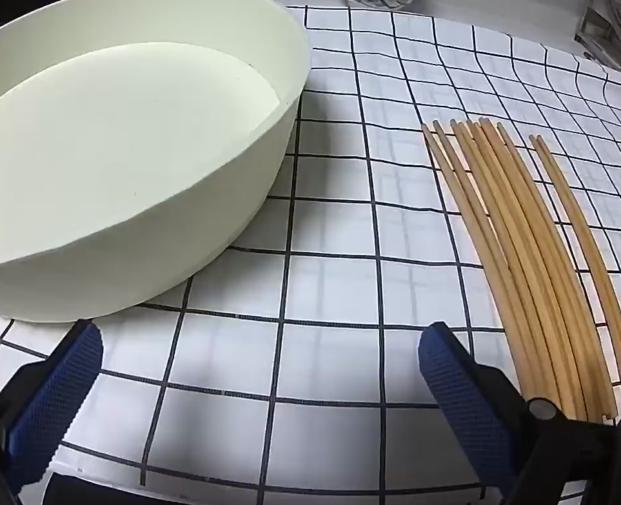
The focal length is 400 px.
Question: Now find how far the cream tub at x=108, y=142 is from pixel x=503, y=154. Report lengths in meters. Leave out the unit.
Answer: 0.279

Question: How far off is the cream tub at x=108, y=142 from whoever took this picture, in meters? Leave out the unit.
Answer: 0.214

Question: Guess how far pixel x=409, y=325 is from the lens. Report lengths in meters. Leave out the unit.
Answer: 0.188

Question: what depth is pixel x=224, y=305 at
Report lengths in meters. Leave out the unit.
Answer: 0.185

